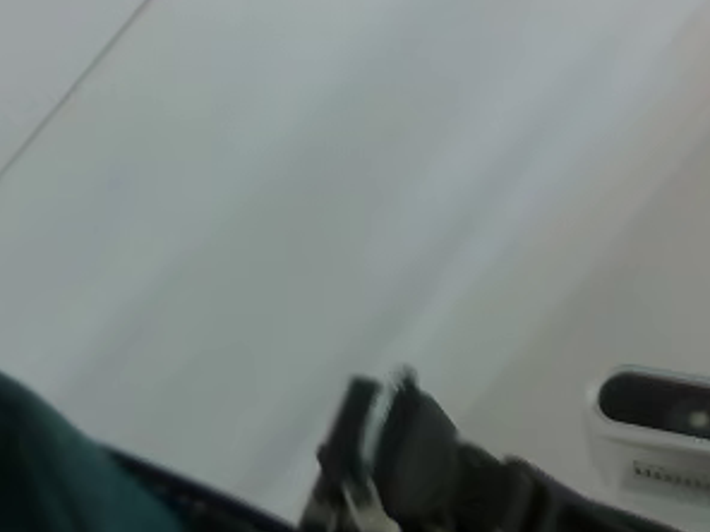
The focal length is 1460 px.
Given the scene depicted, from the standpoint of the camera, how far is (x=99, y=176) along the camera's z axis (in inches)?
27.70

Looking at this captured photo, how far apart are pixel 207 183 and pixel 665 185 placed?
923mm

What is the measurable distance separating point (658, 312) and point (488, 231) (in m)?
0.43

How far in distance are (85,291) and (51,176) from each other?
0.11 meters

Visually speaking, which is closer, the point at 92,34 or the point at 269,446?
the point at 92,34

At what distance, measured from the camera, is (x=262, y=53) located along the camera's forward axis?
75.8 centimetres

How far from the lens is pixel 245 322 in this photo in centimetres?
95.7

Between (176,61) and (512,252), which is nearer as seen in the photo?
(176,61)

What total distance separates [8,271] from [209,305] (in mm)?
220

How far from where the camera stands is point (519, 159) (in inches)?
46.50

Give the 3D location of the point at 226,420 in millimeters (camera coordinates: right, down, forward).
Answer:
(-91, 111, 1041)

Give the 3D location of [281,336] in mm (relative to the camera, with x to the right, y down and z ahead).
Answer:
(-51, 49, 1022)

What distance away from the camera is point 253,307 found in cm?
95.0

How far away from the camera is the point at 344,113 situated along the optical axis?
87.8 centimetres

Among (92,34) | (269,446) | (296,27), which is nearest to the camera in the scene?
(92,34)

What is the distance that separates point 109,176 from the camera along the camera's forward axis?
71.0 centimetres

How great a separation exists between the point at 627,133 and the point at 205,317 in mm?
604

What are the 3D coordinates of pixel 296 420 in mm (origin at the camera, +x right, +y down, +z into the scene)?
(-46, 123, 1159)

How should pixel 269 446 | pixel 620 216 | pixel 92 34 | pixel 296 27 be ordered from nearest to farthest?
pixel 92 34
pixel 296 27
pixel 269 446
pixel 620 216

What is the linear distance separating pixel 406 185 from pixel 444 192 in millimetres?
75

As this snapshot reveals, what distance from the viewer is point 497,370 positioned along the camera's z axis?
1573 mm

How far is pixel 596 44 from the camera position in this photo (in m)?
1.15

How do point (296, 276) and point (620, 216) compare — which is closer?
point (296, 276)
